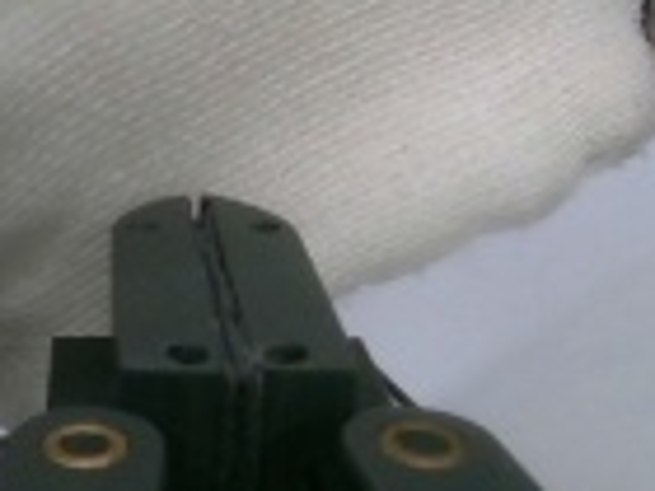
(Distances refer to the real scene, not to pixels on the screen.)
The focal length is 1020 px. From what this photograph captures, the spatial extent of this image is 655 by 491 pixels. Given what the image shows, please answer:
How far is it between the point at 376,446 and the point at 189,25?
48 mm

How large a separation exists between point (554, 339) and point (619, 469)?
61 mm

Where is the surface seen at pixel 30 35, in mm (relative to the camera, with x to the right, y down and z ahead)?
(-29, -21, 95)

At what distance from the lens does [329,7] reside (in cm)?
10.3

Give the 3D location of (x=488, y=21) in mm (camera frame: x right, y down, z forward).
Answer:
(20, -30, 142)

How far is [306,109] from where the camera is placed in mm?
105

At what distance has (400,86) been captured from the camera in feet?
0.371

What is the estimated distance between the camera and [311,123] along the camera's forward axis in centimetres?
10.6

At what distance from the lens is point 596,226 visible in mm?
491

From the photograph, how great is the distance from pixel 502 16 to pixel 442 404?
0.892ft

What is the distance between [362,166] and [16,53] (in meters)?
0.038

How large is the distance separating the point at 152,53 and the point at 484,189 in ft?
0.194

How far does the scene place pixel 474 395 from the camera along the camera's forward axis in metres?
0.407

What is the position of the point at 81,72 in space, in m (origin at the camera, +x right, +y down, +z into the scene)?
(-0.024, -0.017, 0.097)

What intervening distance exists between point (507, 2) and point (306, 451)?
3.40 inches

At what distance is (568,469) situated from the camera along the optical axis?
391mm

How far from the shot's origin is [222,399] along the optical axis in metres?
0.074

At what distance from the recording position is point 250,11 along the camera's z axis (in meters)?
0.099
